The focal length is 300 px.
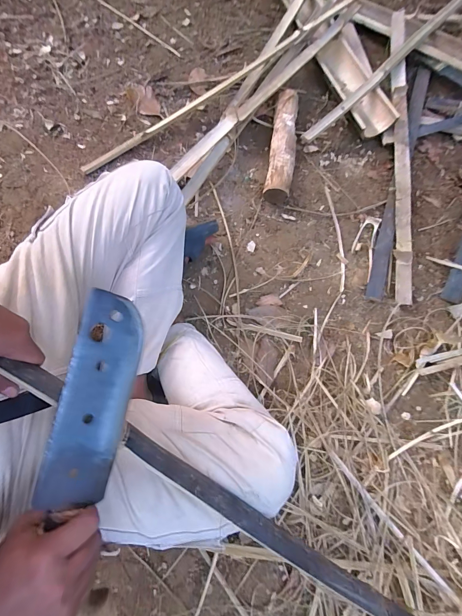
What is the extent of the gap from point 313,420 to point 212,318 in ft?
0.916

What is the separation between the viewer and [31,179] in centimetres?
67.6

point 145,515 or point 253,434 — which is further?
point 253,434

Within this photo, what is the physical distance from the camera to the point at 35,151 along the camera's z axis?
0.697m

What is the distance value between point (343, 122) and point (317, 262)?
42.3cm

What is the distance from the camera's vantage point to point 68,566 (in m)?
0.255

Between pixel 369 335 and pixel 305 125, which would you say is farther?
pixel 305 125

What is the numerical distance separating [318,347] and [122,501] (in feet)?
1.501

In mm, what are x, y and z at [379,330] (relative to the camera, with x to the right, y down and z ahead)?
(312, 43, 692)

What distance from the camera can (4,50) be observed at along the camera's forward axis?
792 mm

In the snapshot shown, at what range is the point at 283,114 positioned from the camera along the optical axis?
761 mm

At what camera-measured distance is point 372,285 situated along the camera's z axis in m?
0.702

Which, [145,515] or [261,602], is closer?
[145,515]

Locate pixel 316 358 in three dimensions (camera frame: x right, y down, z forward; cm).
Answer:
(16.9, 10.2, 65.1)

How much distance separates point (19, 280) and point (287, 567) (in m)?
0.649

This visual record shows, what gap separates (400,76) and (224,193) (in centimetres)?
56.4

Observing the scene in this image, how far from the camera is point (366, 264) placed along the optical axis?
29.09 inches

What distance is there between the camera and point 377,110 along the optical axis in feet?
2.653

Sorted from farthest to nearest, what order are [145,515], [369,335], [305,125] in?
[305,125] > [369,335] > [145,515]

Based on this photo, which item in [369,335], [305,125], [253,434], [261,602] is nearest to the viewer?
[253,434]

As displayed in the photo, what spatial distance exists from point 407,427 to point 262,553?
362 mm

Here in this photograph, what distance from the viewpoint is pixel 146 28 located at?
34.61 inches

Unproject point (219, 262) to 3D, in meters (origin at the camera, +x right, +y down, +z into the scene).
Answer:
(-0.035, -0.110, 0.695)
